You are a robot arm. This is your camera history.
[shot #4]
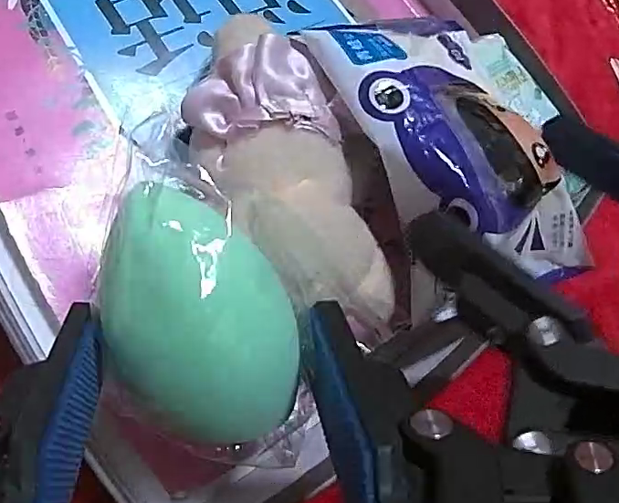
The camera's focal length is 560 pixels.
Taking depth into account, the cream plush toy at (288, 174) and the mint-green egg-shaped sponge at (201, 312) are 6 cm apart.
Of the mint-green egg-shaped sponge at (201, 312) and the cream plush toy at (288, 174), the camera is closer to the mint-green egg-shaped sponge.
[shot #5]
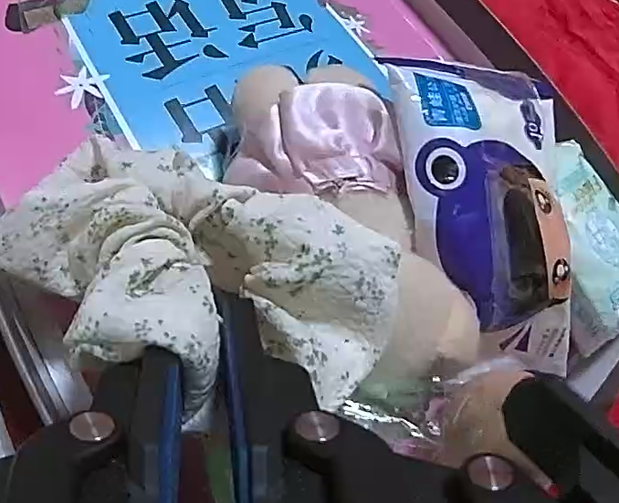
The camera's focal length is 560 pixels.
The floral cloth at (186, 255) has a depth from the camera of 12 cm.
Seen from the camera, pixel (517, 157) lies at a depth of 17 cm.
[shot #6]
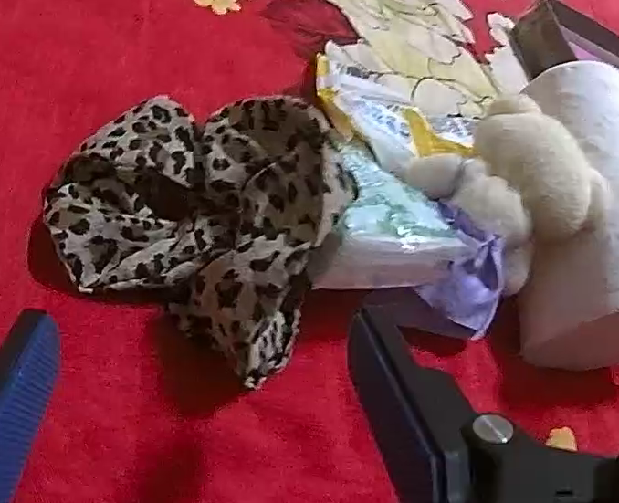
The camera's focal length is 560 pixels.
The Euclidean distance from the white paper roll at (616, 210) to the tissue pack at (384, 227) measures 11 cm.
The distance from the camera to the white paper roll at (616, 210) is 20 cm.
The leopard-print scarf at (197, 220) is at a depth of 16 cm.
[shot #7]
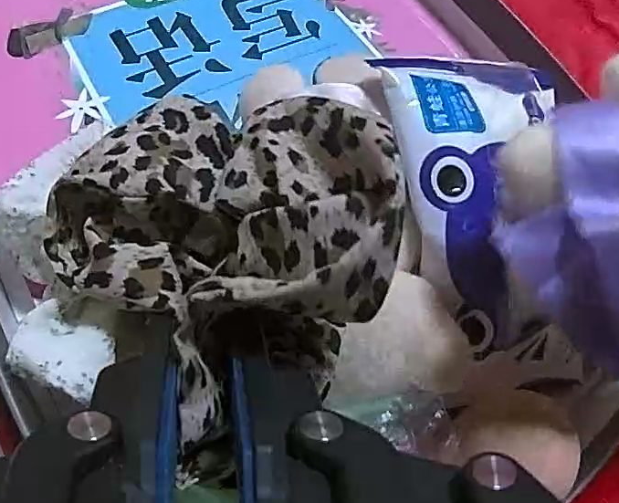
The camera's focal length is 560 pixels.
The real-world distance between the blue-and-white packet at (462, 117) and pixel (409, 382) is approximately 7 cm.
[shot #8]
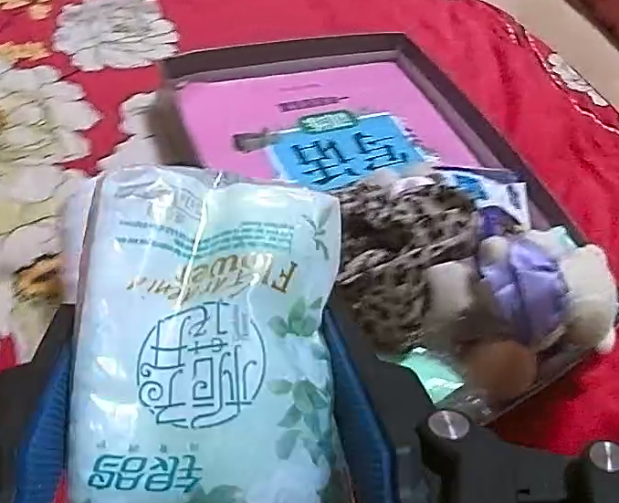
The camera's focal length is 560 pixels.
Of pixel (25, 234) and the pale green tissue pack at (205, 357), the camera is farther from pixel (25, 234).
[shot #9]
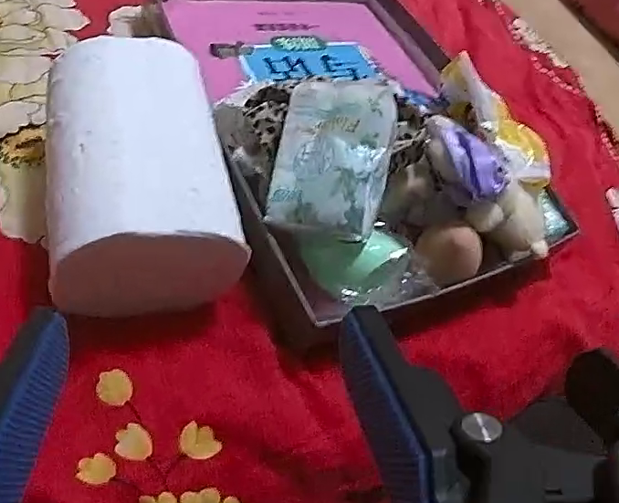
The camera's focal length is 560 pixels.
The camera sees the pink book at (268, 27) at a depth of 43 cm.
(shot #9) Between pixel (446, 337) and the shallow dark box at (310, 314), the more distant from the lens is pixel (446, 337).
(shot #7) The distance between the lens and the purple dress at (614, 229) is 10 cm.
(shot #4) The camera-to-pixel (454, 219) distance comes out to 15 cm.
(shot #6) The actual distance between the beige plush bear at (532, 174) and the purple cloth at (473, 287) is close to 5 cm.
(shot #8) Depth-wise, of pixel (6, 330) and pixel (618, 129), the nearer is pixel (6, 330).
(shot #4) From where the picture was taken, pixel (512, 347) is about 12 cm away.
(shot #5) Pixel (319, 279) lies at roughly 12 cm from the camera.
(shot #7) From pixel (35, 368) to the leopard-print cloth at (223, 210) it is 5 cm.
